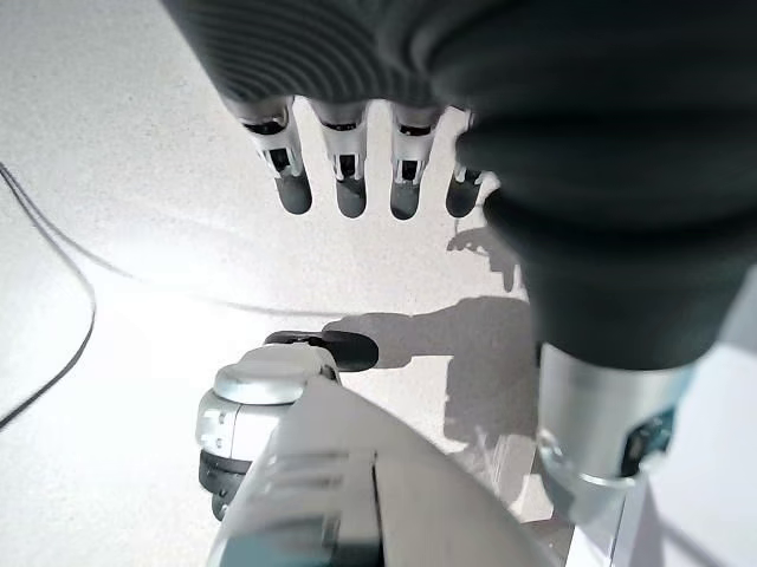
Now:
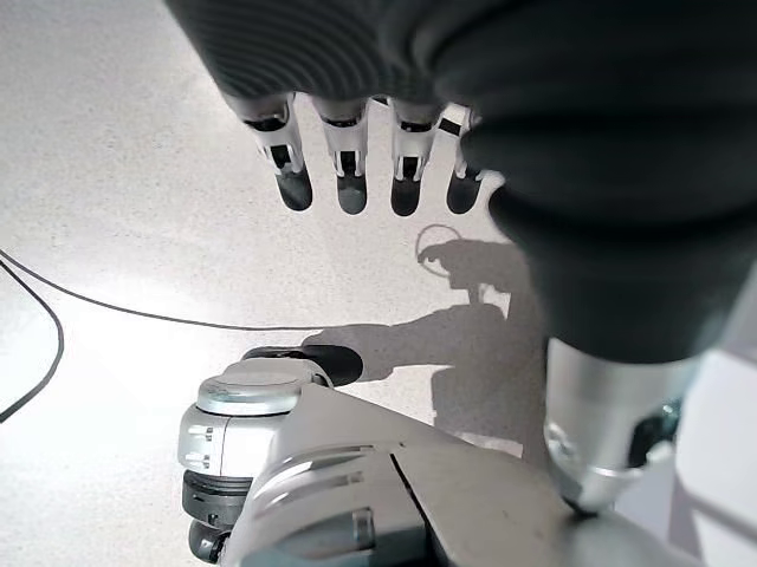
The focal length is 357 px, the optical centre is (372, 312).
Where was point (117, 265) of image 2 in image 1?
[153, 248]
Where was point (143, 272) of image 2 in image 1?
[176, 255]
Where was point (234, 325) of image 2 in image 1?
[259, 308]
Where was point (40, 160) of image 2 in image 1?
[85, 146]
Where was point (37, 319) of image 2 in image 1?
[82, 296]
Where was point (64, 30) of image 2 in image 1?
[107, 19]
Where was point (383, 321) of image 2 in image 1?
[402, 311]
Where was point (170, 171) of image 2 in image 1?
[203, 159]
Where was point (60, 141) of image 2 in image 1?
[103, 128]
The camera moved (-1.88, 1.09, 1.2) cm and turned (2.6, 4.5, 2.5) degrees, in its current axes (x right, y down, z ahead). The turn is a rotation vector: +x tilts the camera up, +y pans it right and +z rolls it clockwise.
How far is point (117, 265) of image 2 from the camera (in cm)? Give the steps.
Match in image 1: (153, 248)
Lens distortion: small
Without the rotation = (153, 248) rotated by (-2.6, -4.5, -2.5) degrees = (112, 272)
Disparity in y = 272 - 265 = 7 px, too small to triangulate
Depth by eye ≈ 57.8 cm
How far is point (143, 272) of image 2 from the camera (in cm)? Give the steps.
Match in image 1: (176, 255)
Lens distortion: small
Without the rotation = (176, 255) rotated by (-2.6, -4.5, -2.5) degrees = (137, 279)
Disparity in y = 279 - 272 = 7 px, too small to triangulate
Depth by eye ≈ 58.6 cm
